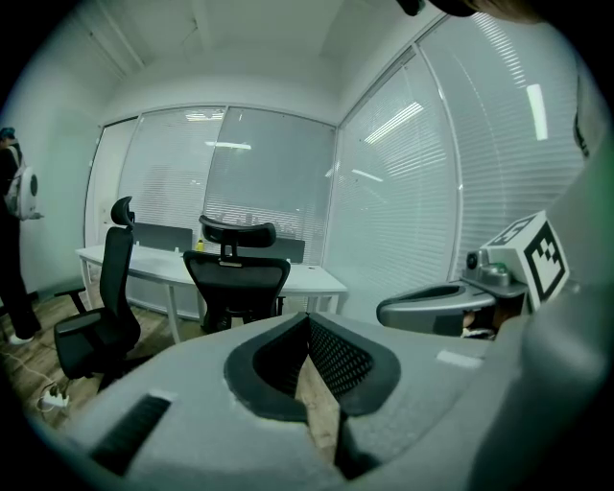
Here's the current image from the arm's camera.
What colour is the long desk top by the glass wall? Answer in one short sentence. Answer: The desk top is white.
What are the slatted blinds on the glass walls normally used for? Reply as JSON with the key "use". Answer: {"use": "blocking light and giving privacy"}
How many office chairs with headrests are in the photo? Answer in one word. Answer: Two
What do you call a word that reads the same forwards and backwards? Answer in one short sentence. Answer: It is called a palindrome.
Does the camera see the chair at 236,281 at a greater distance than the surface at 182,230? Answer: no
